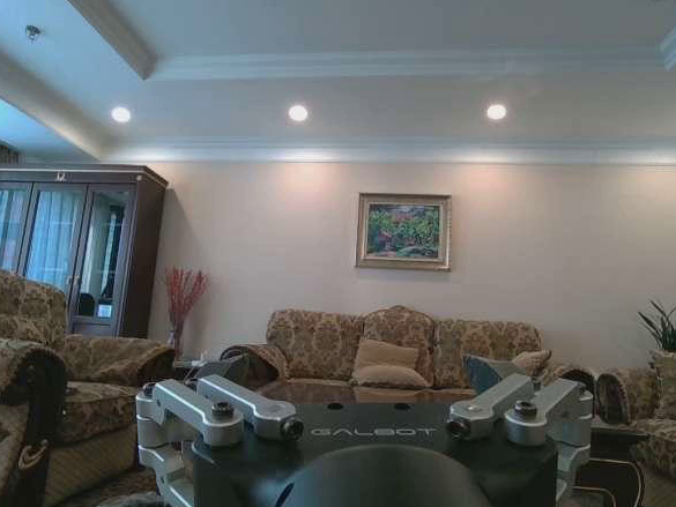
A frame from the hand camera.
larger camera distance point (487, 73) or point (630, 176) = point (630, 176)
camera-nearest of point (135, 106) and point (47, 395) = point (47, 395)
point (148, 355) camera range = 2.38 m
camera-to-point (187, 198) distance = 4.17 m
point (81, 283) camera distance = 3.72 m
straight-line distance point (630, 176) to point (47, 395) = 4.25 m
